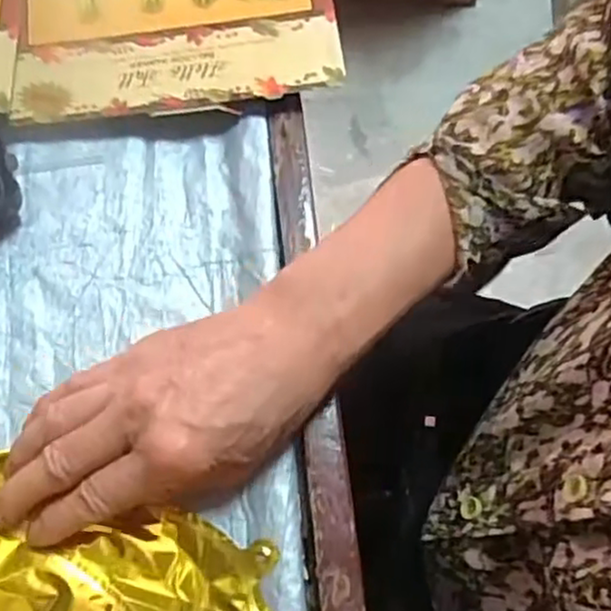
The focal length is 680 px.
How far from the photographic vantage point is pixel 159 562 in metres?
0.31

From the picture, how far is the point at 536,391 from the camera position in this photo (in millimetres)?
305

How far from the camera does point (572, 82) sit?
1.094ft

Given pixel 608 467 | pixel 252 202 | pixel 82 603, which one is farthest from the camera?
pixel 252 202

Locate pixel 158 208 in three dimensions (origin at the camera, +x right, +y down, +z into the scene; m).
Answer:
(-0.085, -0.055, 0.386)

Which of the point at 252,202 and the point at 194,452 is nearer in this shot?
the point at 194,452

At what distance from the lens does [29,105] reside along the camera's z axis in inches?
15.34

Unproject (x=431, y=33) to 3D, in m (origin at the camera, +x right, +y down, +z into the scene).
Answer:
(0.249, -0.554, 1.500)

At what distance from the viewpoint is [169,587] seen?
30.5cm

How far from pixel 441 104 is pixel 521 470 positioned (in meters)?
1.28

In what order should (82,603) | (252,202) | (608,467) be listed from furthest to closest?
(252,202)
(82,603)
(608,467)

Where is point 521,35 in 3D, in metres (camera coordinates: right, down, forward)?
(0.469, -0.589, 1.639)

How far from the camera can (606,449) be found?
0.858 ft

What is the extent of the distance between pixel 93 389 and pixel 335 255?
0.13 meters

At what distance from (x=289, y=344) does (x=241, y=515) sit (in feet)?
0.30

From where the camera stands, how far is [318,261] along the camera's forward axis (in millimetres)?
322

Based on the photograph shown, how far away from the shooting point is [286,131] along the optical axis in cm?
40.1

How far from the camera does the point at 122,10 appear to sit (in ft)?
1.38

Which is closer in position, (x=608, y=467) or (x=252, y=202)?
(x=608, y=467)

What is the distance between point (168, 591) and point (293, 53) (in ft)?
0.99

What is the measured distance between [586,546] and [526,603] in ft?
0.21

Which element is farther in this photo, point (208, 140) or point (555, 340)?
point (208, 140)

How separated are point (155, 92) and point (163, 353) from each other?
175 mm
